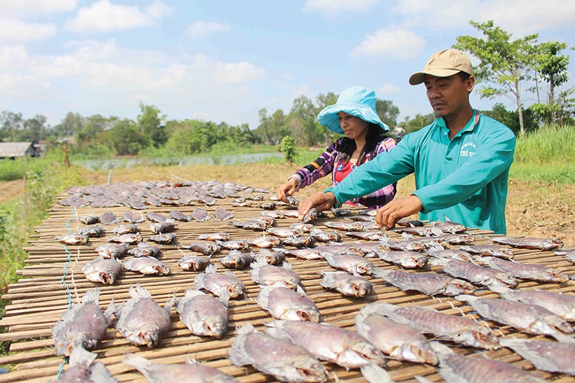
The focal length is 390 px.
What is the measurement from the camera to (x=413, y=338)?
1.51 meters

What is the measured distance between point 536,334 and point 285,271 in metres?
1.24

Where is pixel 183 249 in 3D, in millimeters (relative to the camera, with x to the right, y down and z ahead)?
(-854, 478, 3166)

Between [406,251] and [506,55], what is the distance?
75.3 feet

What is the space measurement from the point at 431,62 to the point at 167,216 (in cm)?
336

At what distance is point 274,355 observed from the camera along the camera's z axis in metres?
1.46

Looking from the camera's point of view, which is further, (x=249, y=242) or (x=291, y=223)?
(x=291, y=223)

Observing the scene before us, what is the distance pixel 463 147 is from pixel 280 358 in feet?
8.89

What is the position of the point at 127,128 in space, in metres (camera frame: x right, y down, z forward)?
(-18.59, -7.31, 44.97)

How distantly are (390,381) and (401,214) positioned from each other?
203 cm

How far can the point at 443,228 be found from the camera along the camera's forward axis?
10.7 feet

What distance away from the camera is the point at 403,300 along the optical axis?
2.03 metres

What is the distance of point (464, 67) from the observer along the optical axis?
3.16m

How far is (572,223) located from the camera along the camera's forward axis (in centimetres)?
750

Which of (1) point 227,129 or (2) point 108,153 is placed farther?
(1) point 227,129

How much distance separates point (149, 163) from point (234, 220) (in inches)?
872

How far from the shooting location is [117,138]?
42.8 meters

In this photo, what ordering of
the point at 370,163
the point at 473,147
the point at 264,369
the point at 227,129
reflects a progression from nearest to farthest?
the point at 264,369 → the point at 473,147 → the point at 370,163 → the point at 227,129

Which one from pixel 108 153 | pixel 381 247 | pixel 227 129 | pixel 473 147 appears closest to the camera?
pixel 381 247

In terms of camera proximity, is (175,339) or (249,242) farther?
(249,242)

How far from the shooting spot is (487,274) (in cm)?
216

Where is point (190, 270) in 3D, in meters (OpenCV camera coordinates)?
(-0.65, 0.53, 2.58)

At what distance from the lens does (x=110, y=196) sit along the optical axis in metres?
6.07
